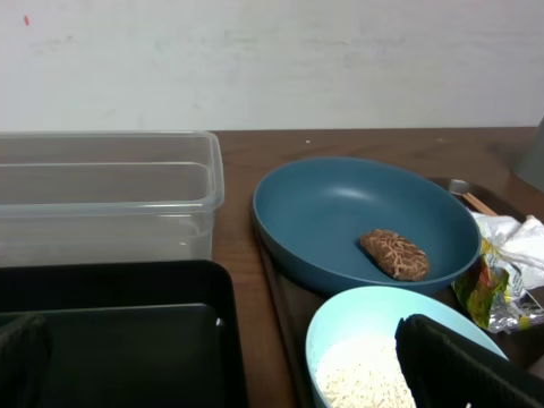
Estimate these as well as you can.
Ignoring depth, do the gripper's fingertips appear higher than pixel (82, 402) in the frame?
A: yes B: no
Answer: A
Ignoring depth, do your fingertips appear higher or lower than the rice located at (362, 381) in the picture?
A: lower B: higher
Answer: B
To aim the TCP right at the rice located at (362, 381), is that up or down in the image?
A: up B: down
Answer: B
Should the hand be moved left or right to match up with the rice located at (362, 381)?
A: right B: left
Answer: A
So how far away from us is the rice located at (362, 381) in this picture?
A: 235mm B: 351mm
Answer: A
